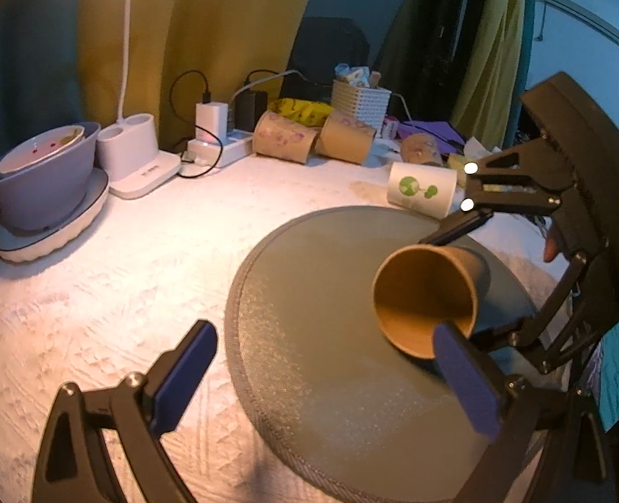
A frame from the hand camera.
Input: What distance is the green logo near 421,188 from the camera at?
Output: Looking through the camera, the green logo near 421,188 is about 297 millimeters away.
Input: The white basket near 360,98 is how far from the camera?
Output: The photo places the white basket near 360,98 at a depth of 466 millimeters.
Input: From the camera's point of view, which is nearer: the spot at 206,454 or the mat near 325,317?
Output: Between the mat near 325,317 and the spot at 206,454, the nearer to the camera turns out to be the spot at 206,454.
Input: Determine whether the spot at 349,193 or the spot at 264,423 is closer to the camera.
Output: Weighing the spot at 349,193 against the spot at 264,423 for camera distance, the nearer is the spot at 264,423.
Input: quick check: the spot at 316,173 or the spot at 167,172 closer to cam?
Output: Between the spot at 167,172 and the spot at 316,173, the nearer to the camera turns out to be the spot at 167,172.
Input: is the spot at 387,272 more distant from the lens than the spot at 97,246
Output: no
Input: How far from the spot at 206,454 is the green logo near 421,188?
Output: From the green logo near 421,188 to the spot at 206,454 it is 324 millimeters.
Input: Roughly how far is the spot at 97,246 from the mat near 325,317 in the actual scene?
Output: The actual distance between the spot at 97,246 and the mat near 325,317 is close to 221 millimeters.
